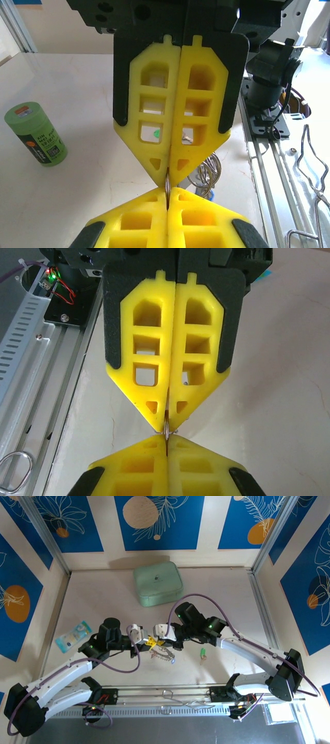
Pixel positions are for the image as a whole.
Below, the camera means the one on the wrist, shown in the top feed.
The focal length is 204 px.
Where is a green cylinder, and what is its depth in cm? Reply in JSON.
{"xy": [36, 133], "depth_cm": 30.1}
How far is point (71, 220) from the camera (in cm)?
28.6
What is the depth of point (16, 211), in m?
0.30
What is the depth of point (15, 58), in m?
0.67
